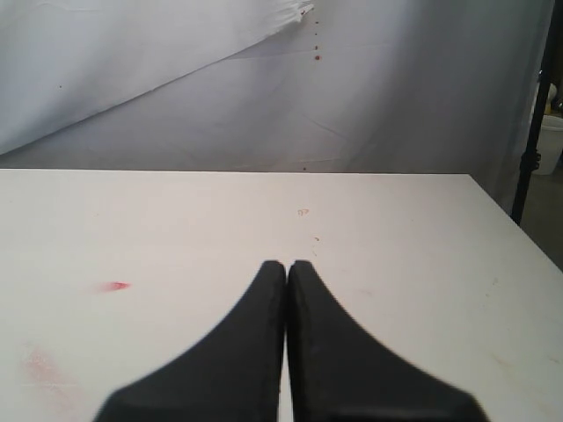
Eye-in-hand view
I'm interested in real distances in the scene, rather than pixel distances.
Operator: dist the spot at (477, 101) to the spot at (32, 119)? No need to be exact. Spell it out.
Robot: Ninety-eight centimetres.
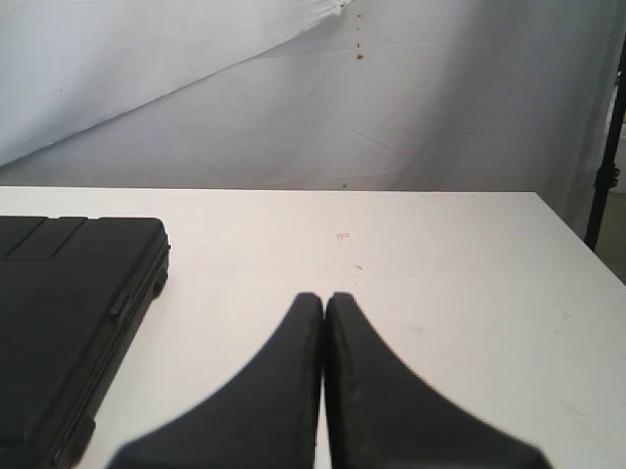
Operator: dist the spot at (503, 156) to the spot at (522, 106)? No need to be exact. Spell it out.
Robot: Ten centimetres.
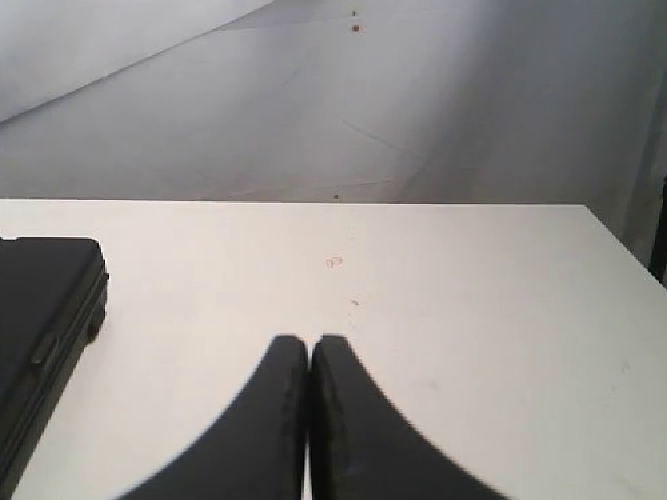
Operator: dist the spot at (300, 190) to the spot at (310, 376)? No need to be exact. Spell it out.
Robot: Ninety-four centimetres.
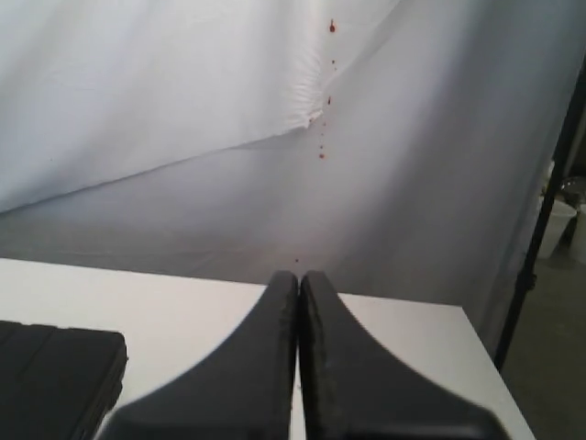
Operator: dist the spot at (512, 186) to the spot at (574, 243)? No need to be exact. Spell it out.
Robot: Two hundred fifty-two centimetres.
